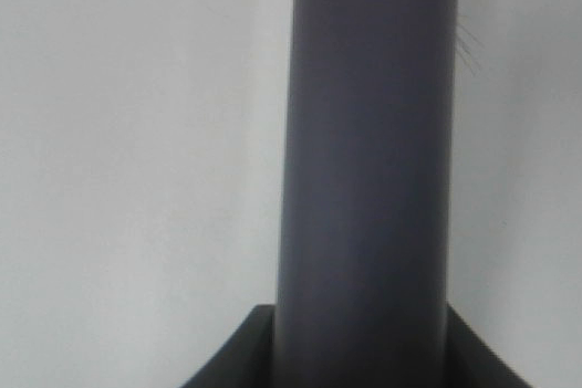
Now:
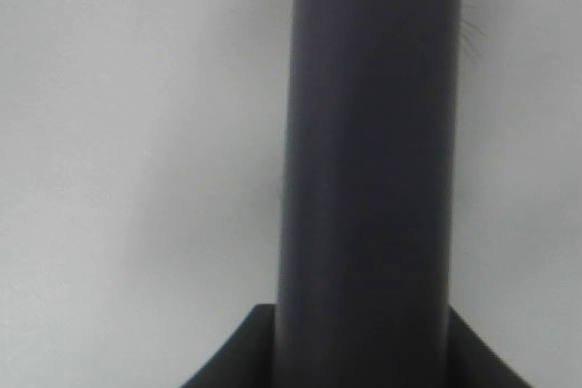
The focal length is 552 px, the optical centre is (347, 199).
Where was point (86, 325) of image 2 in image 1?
out of view
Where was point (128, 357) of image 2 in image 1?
out of view
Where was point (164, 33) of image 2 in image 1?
out of view
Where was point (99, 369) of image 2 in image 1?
out of view
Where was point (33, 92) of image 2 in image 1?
out of view
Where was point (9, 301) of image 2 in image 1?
out of view
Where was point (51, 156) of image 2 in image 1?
out of view
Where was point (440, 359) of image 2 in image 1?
on the gripper
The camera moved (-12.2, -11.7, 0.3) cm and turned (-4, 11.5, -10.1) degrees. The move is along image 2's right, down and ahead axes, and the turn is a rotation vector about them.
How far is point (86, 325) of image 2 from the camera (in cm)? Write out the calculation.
Same point in image 1: out of view, so can't triangulate
Depth by eye ≈ 18.7 cm
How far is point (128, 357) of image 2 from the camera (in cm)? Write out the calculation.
Same point in image 1: out of view, so can't triangulate
Depth by eye ≈ 19.2 cm
